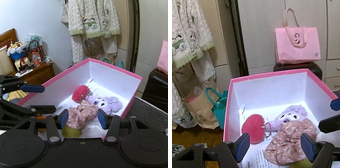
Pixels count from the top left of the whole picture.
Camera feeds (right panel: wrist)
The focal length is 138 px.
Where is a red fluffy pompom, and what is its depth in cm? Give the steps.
Pixel: (253, 128)
Endpoints: (252, 114), (253, 144)
Apparent span = √((253 - 252)² + (144 - 114)²) = 30 px
True span ≈ 6.5 cm
Distance from the camera = focal length × true span / apparent span = 138 × 6.5 / 30 = 29.9 cm
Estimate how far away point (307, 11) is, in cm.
85.8
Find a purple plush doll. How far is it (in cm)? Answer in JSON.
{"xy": [288, 115], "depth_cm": 31.2}
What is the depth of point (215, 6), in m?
0.806
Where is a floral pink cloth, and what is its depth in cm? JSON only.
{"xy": [286, 139], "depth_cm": 24.1}
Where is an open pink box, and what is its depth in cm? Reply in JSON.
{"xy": [266, 74], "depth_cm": 33.8}
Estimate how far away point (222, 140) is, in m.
1.112
